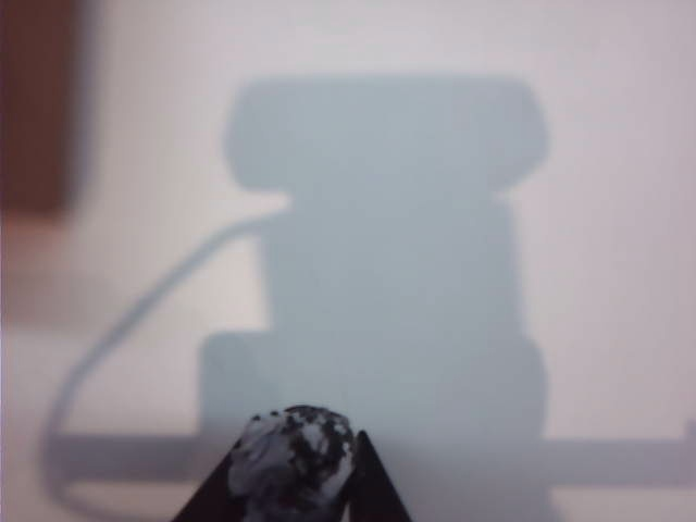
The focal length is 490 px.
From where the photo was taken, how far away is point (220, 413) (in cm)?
13.8

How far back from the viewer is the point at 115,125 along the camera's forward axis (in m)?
0.130

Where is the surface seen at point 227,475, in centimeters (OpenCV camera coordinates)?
(-2.1, 3.6, 8.3)

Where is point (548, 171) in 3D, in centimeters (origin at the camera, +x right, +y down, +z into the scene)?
(5.2, -2.3, 13.2)

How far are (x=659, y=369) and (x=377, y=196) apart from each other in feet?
0.301

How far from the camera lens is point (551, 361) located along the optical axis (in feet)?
0.451

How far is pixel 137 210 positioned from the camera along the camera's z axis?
0.435 feet

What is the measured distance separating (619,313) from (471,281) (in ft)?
0.136

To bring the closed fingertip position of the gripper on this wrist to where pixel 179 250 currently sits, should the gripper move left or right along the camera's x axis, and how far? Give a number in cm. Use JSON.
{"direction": "left", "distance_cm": 3.8}

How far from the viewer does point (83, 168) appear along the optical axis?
13.1 cm

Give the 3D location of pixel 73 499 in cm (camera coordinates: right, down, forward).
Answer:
(-7.9, 6.8, 14.0)

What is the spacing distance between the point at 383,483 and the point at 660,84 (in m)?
0.122

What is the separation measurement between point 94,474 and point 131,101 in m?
0.103

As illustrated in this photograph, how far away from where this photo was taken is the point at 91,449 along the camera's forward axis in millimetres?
139

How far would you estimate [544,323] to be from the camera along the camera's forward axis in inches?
5.37

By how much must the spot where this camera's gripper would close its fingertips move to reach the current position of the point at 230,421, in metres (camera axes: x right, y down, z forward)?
(-0.026, 0.008, 0.043)

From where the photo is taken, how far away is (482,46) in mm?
128

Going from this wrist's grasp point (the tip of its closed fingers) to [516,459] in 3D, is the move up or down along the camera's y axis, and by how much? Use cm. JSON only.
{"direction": "down", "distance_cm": 1.9}

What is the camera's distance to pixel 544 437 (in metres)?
0.139

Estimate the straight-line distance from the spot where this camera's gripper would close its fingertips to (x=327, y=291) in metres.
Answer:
0.048

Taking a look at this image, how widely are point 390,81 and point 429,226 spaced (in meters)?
0.039

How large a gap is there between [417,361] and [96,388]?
89 millimetres
